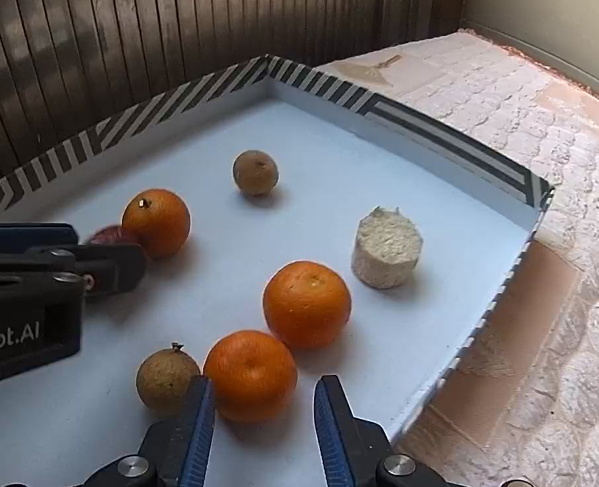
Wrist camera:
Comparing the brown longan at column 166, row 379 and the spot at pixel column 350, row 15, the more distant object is the spot at pixel column 350, row 15.
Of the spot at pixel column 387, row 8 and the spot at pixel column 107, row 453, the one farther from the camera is the spot at pixel column 387, row 8.
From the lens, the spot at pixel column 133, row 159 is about 24.5 centimeters away.
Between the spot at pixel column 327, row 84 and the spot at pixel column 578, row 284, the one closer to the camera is the spot at pixel column 578, row 284.
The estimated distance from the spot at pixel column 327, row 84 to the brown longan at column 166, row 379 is 22.1 centimeters.
